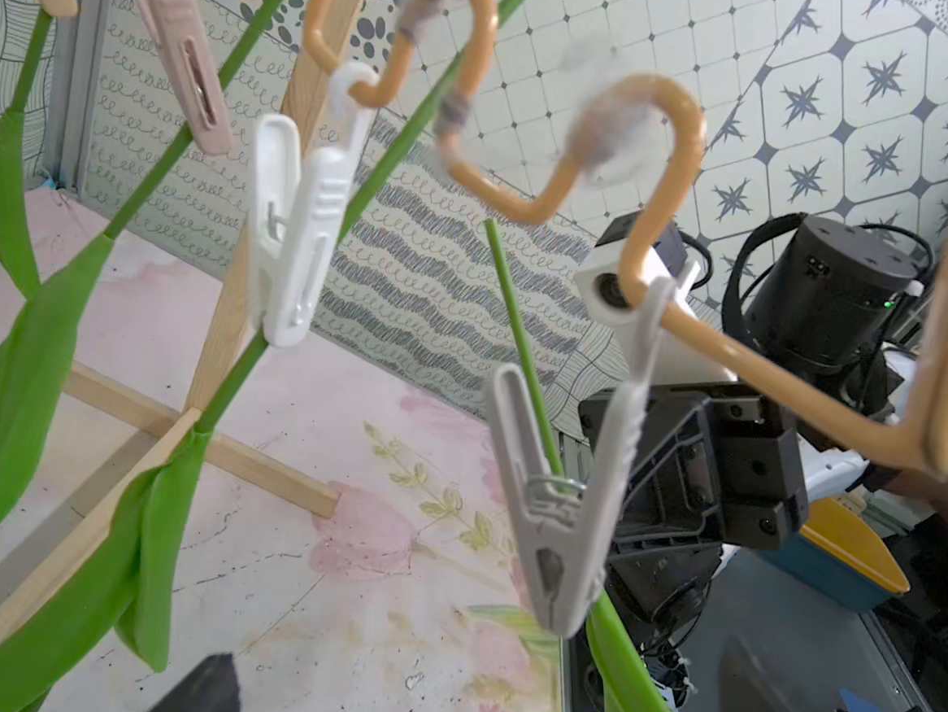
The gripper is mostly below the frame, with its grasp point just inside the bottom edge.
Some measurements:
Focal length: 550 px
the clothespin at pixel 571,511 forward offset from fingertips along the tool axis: 2.5 centimetres
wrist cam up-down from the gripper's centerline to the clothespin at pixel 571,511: Up: 1.4 centimetres
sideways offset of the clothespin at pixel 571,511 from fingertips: Right: 1.8 centimetres
